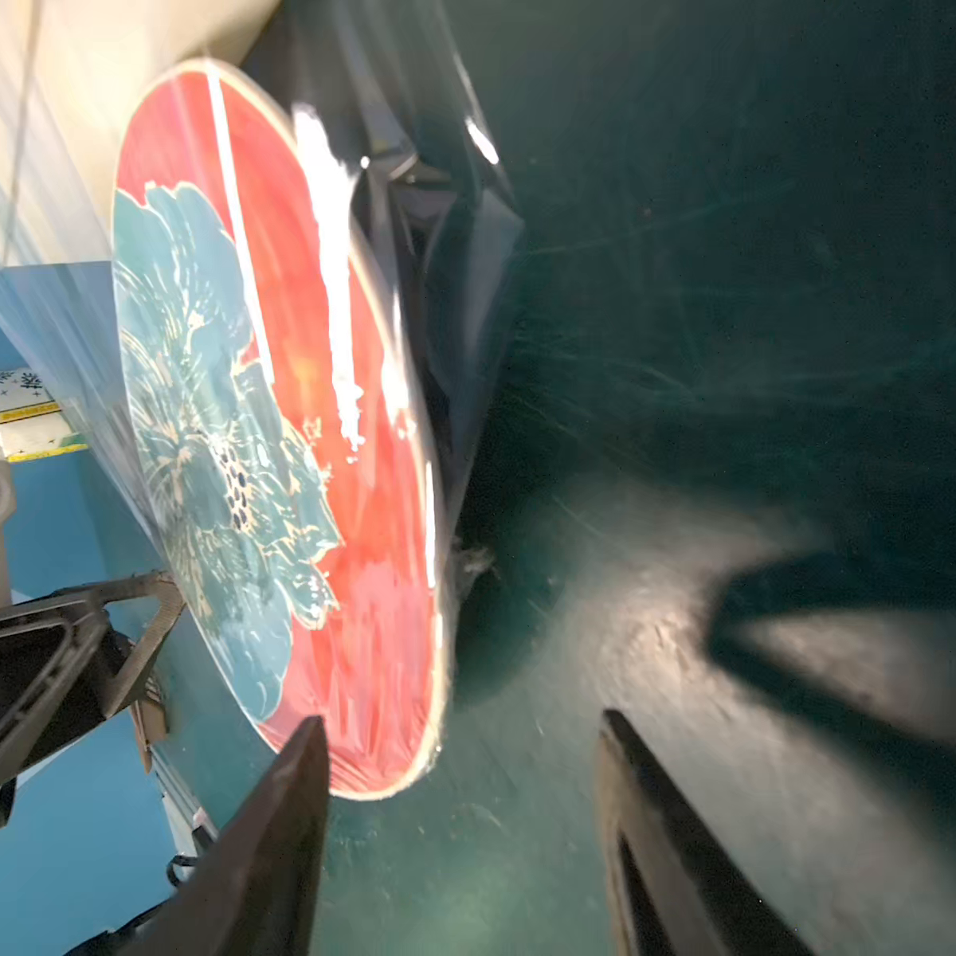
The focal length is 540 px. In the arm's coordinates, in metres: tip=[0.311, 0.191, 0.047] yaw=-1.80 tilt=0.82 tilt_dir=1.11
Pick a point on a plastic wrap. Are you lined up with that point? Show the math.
Plastic wrap: pixel (261, 150)
Going straight down, the gripper lands at: (567, 671)
Offset right in the picture ≈ -0.063 m
Offset up in the picture ≈ 0.101 m
Picture right, in the arm's axes = (cos(yaw), sin(yaw)) = (cos(-1.80), sin(-1.80)) = (-0.227, -0.974)
Picture up, in the arm's axes = (-sin(yaw), cos(yaw)) = (0.974, -0.227)
Move = offset right · picture right + offset up · picture up = -0.063 · (-0.227, -0.974) + 0.101 · (0.974, -0.227) = (0.113, 0.038) m
Goal = tip + move = (0.311, 0.191) + (0.113, 0.038) = (0.424, 0.229) m
Length of the move = √(0.113² + 0.038²) = 0.119 m
Lined up (within 0.02 m)? 0.119 ≥ 0.02, so no
